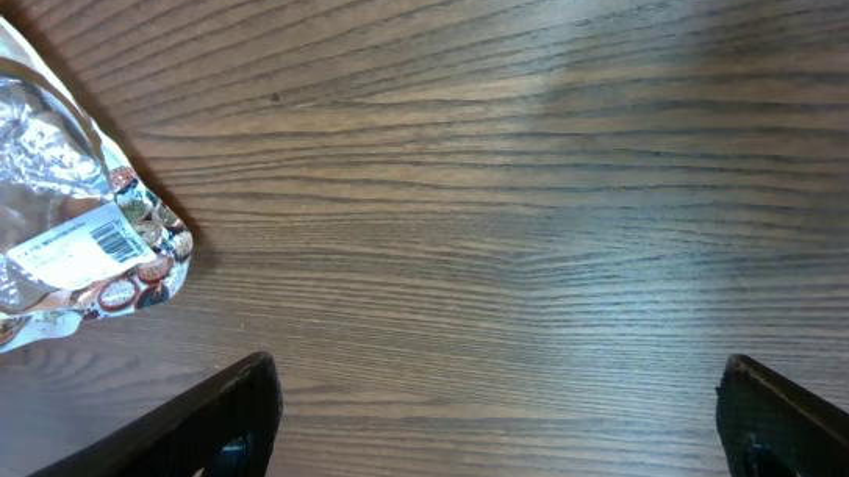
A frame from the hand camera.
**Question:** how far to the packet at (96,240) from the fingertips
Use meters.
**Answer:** About 0.270 m straight-line.

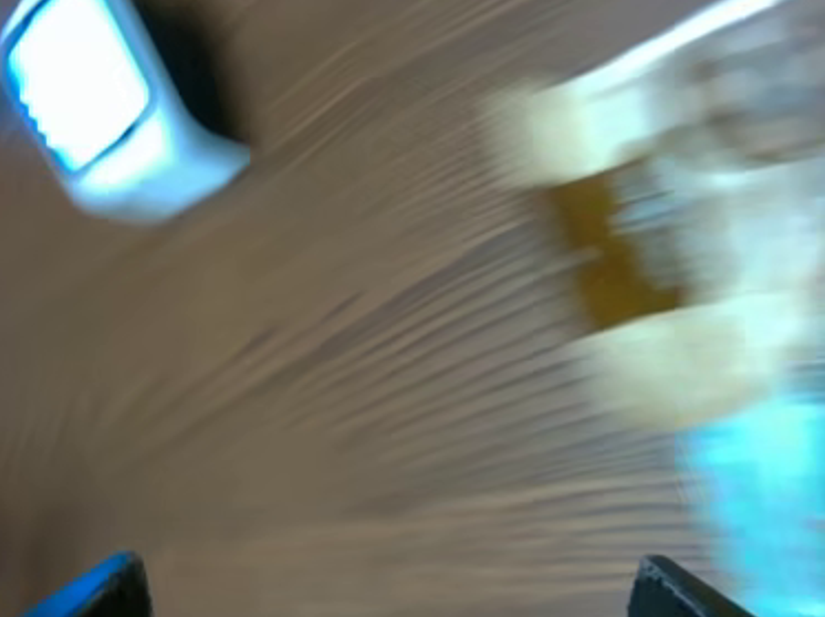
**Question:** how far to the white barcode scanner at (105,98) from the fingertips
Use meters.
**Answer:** About 0.370 m straight-line.

